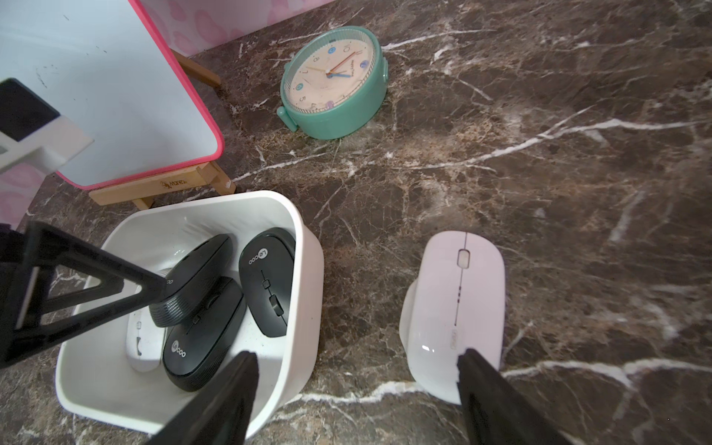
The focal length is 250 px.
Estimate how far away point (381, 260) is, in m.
0.226
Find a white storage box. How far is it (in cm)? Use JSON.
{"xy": [115, 394], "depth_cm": 23.0}
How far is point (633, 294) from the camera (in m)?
0.162
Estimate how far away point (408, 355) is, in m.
0.172
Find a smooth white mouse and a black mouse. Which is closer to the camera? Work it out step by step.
Smooth white mouse: at (453, 305), depth ≈ 16.6 cm
Black mouse: at (268, 252), depth ≈ 23.0 cm
Comparison: 16.6 < 23.0
Closer: smooth white mouse
